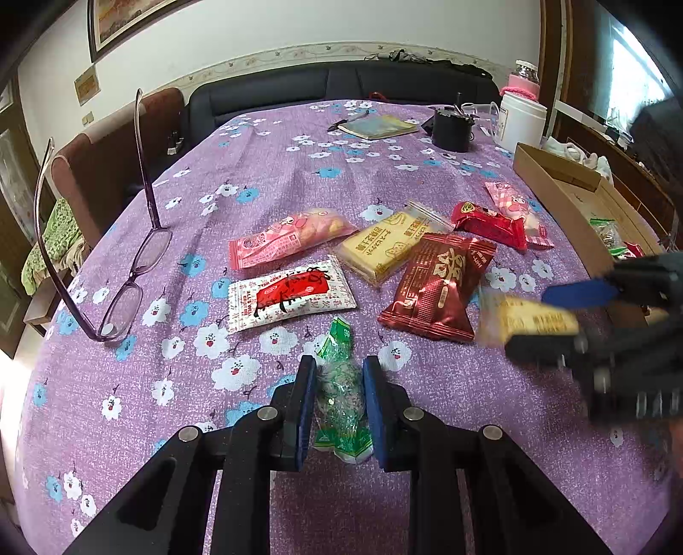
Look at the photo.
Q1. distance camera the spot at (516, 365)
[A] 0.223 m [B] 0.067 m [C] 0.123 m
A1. [C] 0.123 m

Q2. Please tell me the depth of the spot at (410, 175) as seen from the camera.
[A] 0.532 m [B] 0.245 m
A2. [B] 0.245 m

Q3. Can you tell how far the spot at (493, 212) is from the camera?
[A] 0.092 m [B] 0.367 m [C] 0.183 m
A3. [C] 0.183 m

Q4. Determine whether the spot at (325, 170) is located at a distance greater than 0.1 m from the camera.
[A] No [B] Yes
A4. [B] Yes

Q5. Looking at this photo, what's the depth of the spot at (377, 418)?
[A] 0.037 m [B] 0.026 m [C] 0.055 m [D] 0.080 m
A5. [D] 0.080 m

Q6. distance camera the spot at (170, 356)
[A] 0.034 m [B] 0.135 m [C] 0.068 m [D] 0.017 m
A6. [B] 0.135 m

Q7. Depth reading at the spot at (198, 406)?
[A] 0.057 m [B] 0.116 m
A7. [B] 0.116 m

